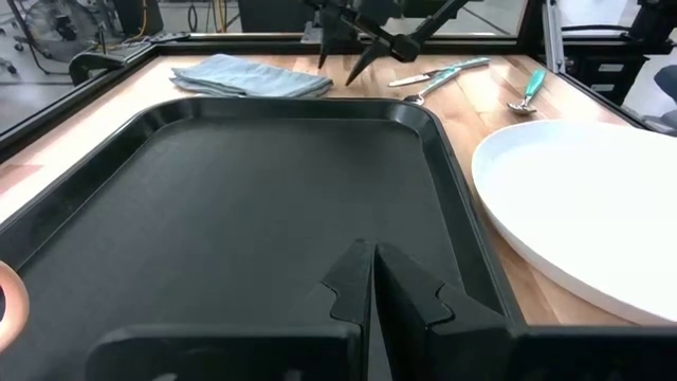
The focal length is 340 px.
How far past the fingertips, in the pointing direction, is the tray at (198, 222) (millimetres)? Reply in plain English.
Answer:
The remaining forward travel before the fingers are even with the tray at (198, 222) is 140 mm.
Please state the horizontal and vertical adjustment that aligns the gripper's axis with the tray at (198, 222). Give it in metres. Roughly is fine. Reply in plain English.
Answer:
To center the tray at (198, 222) on the tool axis, the gripper moves 0.12 m left and 0.05 m down.
